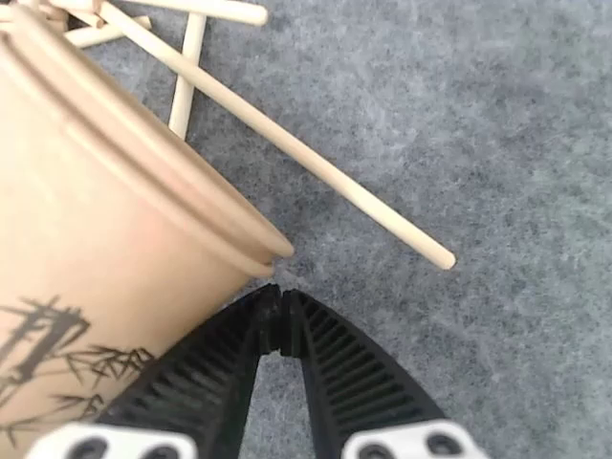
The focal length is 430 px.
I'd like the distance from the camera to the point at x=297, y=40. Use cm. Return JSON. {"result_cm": 15.1}
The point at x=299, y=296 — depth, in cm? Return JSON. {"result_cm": 12.7}
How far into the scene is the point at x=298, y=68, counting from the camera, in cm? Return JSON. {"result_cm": 15.0}
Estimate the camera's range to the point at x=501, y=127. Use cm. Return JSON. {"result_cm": 14.9}
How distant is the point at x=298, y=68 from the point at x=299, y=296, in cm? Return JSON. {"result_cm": 7.9}
